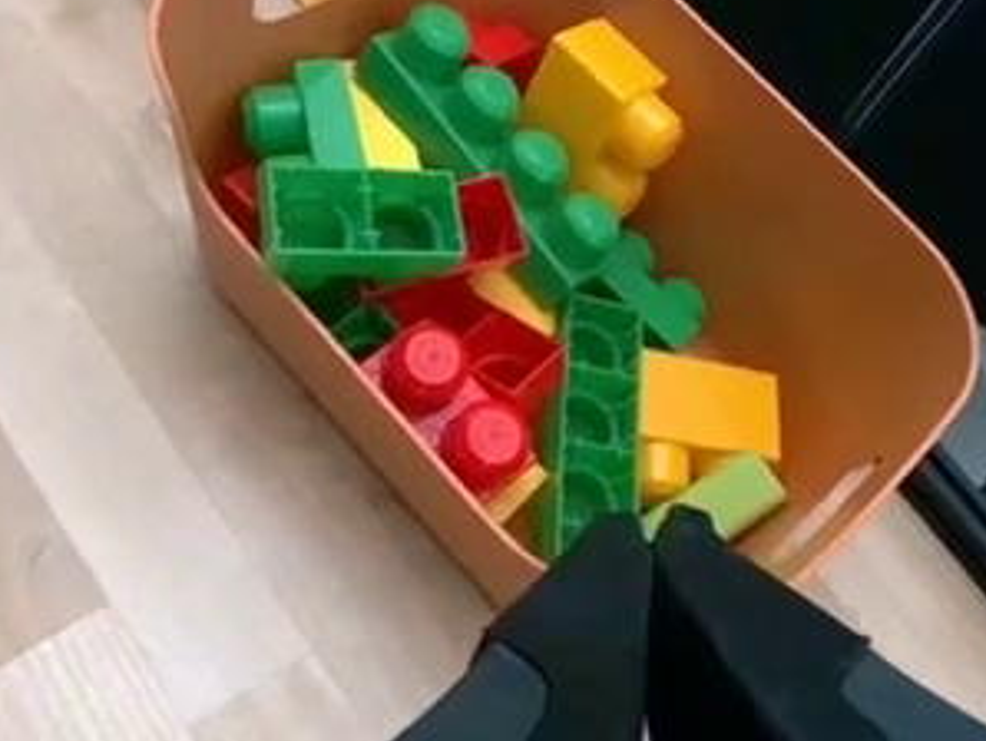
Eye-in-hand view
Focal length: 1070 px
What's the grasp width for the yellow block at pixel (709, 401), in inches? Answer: That'd be about 1.4 inches.
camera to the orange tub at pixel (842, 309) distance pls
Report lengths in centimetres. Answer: Roughly 41.2 centimetres.
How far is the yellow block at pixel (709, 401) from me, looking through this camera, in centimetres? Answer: Around 42.7 centimetres.
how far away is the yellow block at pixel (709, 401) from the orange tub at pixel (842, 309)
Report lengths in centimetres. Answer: My estimate is 6.3 centimetres.
